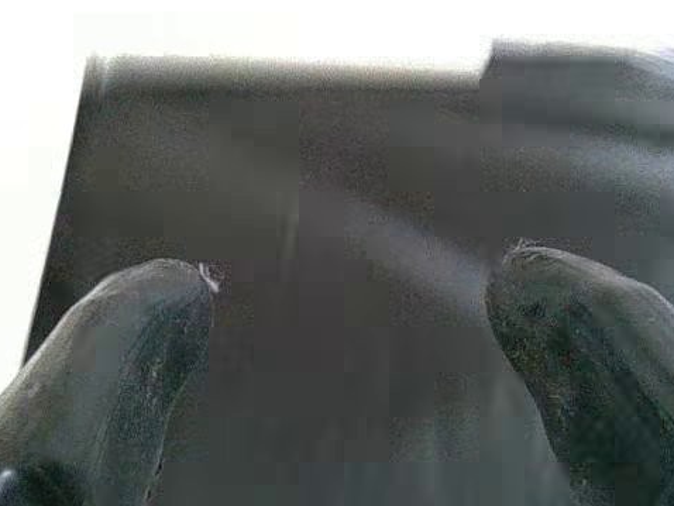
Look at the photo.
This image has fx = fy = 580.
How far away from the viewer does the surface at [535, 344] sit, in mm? 87 mm.
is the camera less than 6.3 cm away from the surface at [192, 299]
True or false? False.
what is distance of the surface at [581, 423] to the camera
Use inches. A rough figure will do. 3 in.
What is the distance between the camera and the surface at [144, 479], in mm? 72 mm.
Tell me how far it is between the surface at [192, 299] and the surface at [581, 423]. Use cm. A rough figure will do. 6 cm.
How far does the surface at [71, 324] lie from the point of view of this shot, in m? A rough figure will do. 0.07 m.
